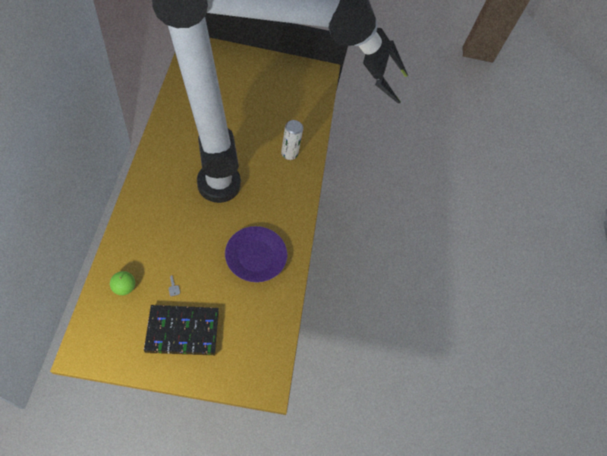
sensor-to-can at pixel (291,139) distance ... 1.52 m
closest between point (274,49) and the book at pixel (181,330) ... the book at pixel (181,330)
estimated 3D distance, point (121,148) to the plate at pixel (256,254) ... 1.25 m
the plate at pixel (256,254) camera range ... 1.43 m
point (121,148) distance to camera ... 2.36 m
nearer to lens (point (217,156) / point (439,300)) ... point (217,156)
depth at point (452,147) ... 2.74 m
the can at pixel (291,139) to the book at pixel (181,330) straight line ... 0.63 m
